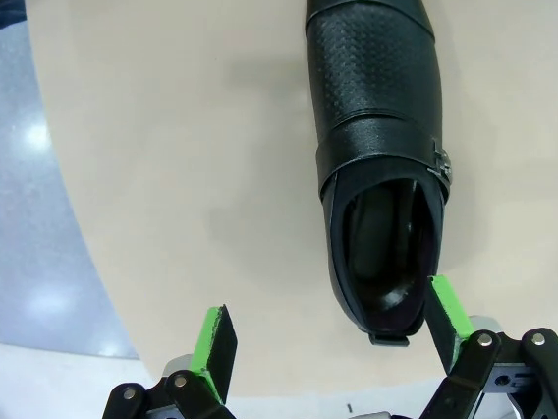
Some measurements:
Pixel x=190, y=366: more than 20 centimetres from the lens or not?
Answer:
No.
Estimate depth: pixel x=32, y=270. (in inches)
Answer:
58.3
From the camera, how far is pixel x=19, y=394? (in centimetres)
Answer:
191.0
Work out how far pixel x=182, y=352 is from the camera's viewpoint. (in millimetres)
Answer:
350
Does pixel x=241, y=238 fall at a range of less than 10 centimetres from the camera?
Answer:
No.
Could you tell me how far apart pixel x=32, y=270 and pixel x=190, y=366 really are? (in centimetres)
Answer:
186.2
